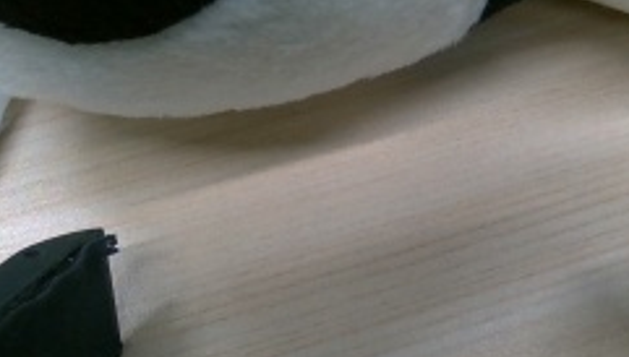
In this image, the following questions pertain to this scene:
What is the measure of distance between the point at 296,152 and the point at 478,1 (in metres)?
0.051

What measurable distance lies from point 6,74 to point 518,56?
100 millimetres

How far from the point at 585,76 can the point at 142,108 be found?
94 mm

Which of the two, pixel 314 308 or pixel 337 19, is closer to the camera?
pixel 337 19

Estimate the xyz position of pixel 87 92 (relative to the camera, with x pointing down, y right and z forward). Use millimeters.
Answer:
(-12, -31, 79)

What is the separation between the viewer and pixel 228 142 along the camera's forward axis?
4.66 inches

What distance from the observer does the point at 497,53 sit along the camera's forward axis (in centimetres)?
12.8

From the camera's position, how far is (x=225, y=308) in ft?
0.336

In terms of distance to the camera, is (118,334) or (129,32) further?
(118,334)

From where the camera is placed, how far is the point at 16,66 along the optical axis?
0.077 m

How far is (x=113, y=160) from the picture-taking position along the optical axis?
11.7 centimetres

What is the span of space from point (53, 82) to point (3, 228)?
4.7 centimetres

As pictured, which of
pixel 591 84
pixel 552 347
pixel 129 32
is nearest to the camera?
pixel 129 32

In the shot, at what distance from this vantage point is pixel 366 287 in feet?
0.340

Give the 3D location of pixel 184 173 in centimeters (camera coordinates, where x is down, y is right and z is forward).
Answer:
(-0.1, -2.6, 11.5)

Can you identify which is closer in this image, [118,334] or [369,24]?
[369,24]

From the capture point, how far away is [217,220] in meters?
0.111

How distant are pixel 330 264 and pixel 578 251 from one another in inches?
1.87

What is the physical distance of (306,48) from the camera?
0.069 m

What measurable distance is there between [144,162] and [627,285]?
0.097 metres

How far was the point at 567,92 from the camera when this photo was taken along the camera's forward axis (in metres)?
0.122

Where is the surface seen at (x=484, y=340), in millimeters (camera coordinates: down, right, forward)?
(29, 30, 98)

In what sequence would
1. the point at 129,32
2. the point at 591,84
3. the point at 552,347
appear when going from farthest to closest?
the point at 591,84 > the point at 552,347 > the point at 129,32
